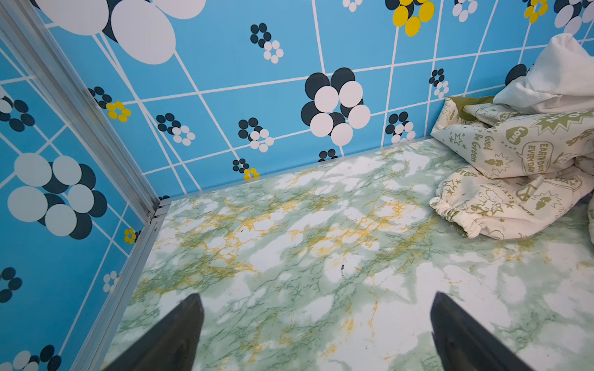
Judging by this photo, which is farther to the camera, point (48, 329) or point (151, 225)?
point (151, 225)

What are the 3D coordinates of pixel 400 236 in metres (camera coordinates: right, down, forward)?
(0.167, 0.075, 0.366)

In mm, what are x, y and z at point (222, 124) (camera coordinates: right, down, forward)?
(-159, -127, 515)

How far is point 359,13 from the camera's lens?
42.4 cm

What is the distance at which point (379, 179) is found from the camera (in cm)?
47.2

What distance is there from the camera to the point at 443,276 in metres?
0.308

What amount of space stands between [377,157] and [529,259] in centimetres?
30.7

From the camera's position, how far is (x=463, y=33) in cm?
46.3

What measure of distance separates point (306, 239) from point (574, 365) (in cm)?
32.2

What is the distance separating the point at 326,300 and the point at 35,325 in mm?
382

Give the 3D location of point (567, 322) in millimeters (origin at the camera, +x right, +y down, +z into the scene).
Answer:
(299, 143, 243)

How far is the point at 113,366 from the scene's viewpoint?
6.5 centimetres

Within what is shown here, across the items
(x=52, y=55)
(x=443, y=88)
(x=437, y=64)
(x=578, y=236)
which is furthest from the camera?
(x=443, y=88)

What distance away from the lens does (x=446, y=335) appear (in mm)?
82

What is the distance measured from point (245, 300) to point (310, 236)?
0.438 ft

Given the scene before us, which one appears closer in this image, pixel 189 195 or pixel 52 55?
pixel 52 55

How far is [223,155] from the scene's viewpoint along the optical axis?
557 millimetres

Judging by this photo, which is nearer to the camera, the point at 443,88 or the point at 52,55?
the point at 52,55

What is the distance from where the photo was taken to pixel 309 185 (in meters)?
0.500

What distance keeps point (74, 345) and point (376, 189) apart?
53.6cm

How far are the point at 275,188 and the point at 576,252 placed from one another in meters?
0.484

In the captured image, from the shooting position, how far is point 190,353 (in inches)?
3.66

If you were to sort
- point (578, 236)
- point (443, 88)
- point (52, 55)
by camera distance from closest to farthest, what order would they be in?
point (578, 236)
point (52, 55)
point (443, 88)
